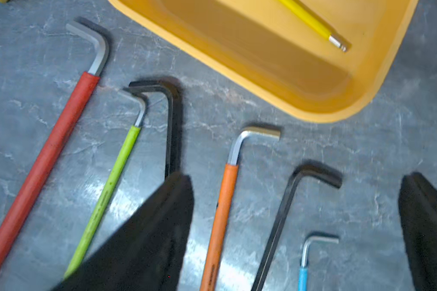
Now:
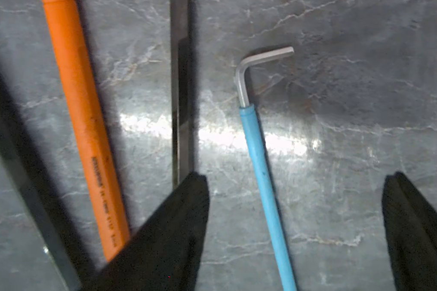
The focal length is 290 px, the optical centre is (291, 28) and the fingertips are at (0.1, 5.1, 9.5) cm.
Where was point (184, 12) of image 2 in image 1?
[288, 196]
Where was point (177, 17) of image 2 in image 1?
[285, 197]
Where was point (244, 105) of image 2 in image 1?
[303, 265]
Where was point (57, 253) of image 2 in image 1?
out of view
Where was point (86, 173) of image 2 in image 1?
[204, 274]
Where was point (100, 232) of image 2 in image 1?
out of view
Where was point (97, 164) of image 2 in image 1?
[212, 270]
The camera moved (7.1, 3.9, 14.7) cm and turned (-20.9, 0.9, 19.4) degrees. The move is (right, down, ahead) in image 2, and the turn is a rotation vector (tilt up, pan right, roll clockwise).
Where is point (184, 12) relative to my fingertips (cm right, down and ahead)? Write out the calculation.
In image 1: (288, 196)
Lens distortion: small
With the camera's turn undone = (288, 196) rotated by (20.9, -0.9, -19.4) degrees = (317, 70)
Parallax in x = 317 - 184 = 133 px
Pixels from centre = 317 - 291 = 26 px
Depth = (focal length * move right - pixels from centre * move ahead) / parallax = (290 * 7.1 - 26 * 14.7) / 133 = (2059 - 382.2) / 133 = 1676.8 / 133 = 12.6 cm
Right of the camera = (x - centre x) * depth / focal length = (184 - 291) * 12.6 / 290 = -4.6 cm
Down from the camera = (y - centre y) * depth / focal length = (12 - 28) * 12.6 / 290 = -0.7 cm
Offset = (right, down, depth) - fingertips = (-4.6, -0.7, 12.6) - (0.1, 5.1, 9.5) = (-4.7, -5.8, 3.1) cm
Between the fingers? no
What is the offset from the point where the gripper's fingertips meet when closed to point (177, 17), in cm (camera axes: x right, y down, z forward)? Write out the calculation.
In image 1: (285, 197)
Lens distortion: small
With the camera's turn undone = (285, 197) rotated by (20.9, -0.9, -19.4) degrees = (315, 72)
Parallax in x = 315 - 177 = 138 px
Pixels from centre = 315 - 291 = 24 px
Depth = (focal length * move right - pixels from centre * move ahead) / parallax = (290 * 7.1 - 24 * 14.7) / 138 = (2059 - 352.8) / 138 = 1706.2 / 138 = 12.4 cm
Right of the camera = (x - centre x) * depth / focal length = (177 - 291) * 12.4 / 290 = -4.9 cm
Down from the camera = (y - centre y) * depth / focal length = (17 - 28) * 12.4 / 290 = -0.5 cm
Offset = (right, down, depth) - fingertips = (-4.9, -0.5, 12.4) - (0.1, 5.1, 9.5) = (-5.0, -5.6, 2.9) cm
Between the fingers? no
